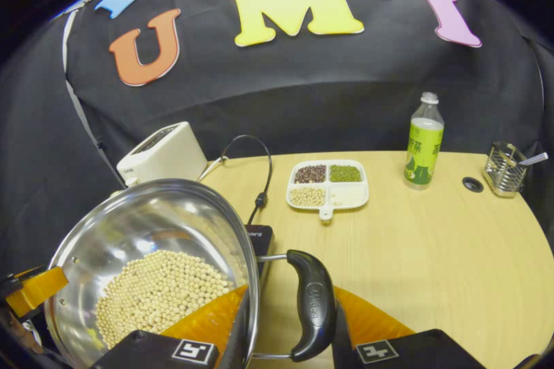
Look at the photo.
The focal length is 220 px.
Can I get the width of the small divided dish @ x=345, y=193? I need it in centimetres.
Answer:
16.4cm
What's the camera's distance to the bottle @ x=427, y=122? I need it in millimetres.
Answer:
299mm
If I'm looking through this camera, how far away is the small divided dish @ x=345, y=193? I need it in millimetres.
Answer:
412mm
